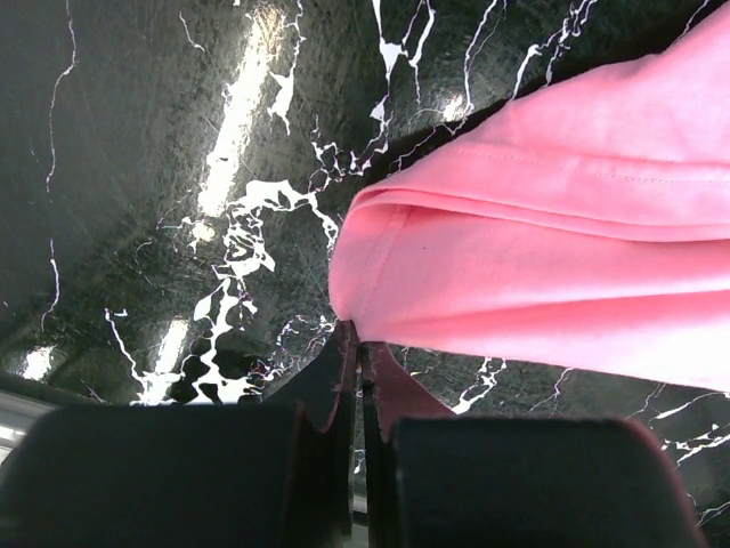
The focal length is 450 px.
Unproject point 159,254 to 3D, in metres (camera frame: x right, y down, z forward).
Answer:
(-0.093, -0.011, 0.198)

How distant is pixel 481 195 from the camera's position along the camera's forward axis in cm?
16.2

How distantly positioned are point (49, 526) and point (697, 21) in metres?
0.216

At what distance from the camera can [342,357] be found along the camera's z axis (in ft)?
0.362

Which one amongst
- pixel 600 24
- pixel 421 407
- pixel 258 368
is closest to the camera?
pixel 421 407

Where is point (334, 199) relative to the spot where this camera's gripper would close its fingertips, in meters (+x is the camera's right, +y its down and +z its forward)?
(-0.011, -0.052, 0.037)

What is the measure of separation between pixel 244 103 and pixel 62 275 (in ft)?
0.394

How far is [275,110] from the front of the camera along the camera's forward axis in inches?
6.66

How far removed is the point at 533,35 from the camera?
6.20 inches

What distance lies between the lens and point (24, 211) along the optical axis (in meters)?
0.188

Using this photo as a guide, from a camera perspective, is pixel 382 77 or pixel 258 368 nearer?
pixel 382 77

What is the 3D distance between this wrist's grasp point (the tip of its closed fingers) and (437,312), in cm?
3.6

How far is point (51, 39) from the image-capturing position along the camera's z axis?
15.7 centimetres

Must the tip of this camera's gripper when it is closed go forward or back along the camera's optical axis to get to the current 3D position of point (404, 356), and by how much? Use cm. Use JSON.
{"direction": "back", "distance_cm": 3.8}

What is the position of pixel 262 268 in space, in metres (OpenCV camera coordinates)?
(-0.047, -0.004, 0.202)

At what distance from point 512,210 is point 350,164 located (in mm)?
66

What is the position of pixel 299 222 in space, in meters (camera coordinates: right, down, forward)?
(-0.029, -0.024, 0.191)

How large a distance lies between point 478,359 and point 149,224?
169mm

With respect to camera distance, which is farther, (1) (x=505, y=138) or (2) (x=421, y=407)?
(1) (x=505, y=138)

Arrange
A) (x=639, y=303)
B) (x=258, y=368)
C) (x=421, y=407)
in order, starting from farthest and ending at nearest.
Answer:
1. (x=258, y=368)
2. (x=639, y=303)
3. (x=421, y=407)

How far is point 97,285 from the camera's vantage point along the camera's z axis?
206 mm

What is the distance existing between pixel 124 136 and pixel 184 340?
100 mm

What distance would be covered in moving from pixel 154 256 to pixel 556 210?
17.0 cm

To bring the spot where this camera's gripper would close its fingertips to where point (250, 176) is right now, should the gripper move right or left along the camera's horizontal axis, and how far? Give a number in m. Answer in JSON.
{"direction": "left", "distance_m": 0.046}

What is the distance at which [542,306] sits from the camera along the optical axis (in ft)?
0.582

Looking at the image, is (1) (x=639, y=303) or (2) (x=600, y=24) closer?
(2) (x=600, y=24)

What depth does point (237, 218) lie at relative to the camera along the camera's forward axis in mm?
190
